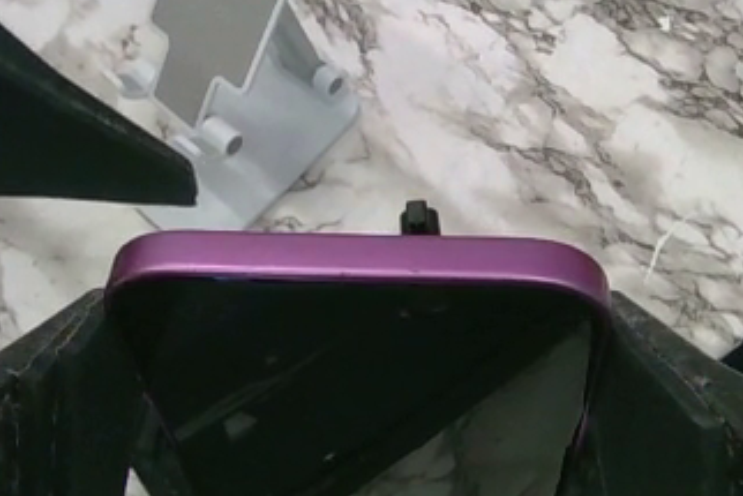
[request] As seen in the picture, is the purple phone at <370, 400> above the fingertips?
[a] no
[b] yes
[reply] [a] no
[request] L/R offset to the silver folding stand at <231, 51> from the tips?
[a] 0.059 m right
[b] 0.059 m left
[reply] [b] 0.059 m left
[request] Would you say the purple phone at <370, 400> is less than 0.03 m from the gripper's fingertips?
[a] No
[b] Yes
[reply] [b] Yes
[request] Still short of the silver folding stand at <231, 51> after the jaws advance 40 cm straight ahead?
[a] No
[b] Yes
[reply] [a] No
